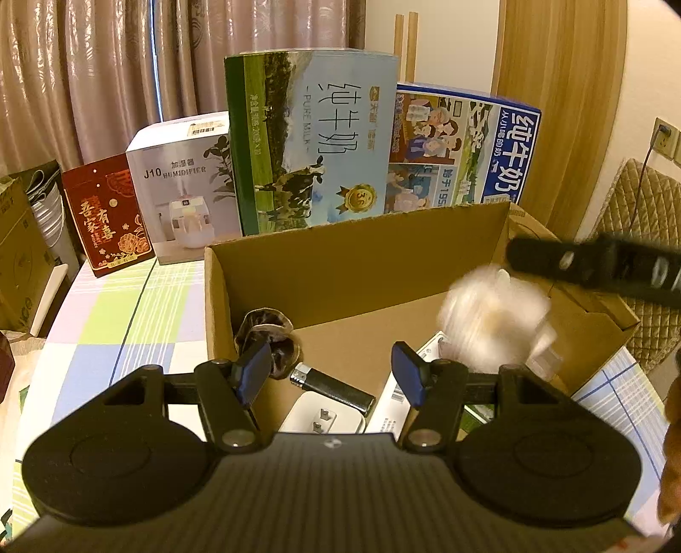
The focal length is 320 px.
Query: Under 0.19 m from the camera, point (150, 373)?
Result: Yes
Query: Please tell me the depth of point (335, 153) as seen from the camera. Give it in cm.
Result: 38.1 cm
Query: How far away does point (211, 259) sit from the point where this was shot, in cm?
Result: 23.4 cm
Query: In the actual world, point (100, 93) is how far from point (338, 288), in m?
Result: 1.331 m
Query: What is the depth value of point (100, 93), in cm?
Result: 88.4 cm
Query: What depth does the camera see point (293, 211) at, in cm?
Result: 42.2 cm
